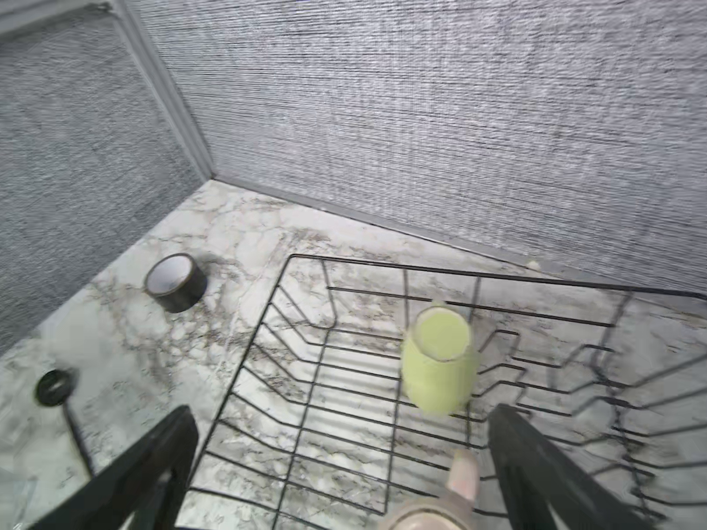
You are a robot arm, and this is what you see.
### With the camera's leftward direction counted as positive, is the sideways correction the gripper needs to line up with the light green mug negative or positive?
Negative

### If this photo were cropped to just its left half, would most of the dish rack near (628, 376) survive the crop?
No

